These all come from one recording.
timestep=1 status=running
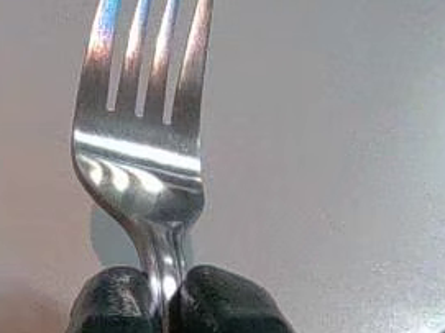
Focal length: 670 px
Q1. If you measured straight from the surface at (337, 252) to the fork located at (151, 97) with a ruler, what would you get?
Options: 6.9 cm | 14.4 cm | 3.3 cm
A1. 6.9 cm

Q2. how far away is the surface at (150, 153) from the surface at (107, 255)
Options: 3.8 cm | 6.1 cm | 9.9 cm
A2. 3.8 cm

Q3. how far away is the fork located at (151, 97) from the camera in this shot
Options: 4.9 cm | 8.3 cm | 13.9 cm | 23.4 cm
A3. 13.9 cm

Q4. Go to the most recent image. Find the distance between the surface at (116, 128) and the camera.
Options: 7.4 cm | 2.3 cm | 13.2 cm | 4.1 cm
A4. 13.2 cm

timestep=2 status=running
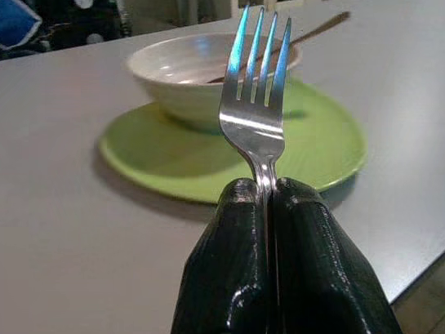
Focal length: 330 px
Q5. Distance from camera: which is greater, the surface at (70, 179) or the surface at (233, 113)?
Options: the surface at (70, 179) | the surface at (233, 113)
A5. the surface at (70, 179)

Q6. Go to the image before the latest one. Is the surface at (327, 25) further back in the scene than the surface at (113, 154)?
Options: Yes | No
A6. Yes

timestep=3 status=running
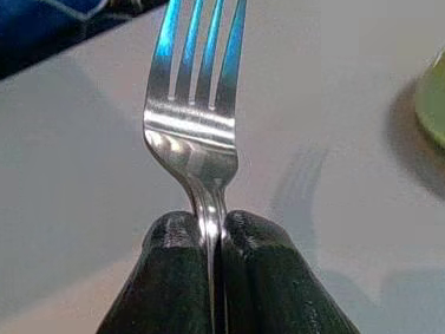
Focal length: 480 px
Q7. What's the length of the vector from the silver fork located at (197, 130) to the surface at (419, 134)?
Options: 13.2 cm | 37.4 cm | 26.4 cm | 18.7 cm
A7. 18.7 cm

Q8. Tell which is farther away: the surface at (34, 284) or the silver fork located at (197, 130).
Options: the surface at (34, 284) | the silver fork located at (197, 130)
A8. the surface at (34, 284)

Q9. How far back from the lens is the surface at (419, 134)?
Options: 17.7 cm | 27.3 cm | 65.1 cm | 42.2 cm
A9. 27.3 cm

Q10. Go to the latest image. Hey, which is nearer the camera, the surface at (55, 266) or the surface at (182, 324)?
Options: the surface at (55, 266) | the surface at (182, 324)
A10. the surface at (182, 324)

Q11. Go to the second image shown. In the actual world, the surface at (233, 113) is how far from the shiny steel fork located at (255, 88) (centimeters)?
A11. 2.1 cm

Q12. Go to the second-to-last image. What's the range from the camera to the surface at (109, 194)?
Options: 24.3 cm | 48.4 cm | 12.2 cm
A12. 24.3 cm

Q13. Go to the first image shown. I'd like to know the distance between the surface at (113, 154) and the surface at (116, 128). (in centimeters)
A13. 0.7 cm

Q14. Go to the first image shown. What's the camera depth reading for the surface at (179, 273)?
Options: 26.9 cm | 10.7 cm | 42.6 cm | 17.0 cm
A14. 10.7 cm

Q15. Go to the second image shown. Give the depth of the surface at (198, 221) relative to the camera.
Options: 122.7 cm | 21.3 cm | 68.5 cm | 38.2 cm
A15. 21.3 cm

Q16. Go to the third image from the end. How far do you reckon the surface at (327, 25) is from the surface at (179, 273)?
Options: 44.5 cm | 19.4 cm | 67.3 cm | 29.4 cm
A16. 19.4 cm

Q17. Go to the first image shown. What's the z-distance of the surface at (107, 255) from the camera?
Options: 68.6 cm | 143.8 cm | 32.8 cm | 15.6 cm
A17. 15.6 cm

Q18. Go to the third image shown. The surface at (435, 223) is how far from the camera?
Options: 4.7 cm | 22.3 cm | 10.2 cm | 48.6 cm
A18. 22.3 cm

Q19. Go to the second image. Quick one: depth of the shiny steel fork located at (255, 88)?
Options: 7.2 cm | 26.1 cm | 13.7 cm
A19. 13.7 cm

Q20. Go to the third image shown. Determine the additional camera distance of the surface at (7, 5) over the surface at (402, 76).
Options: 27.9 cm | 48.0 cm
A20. 27.9 cm

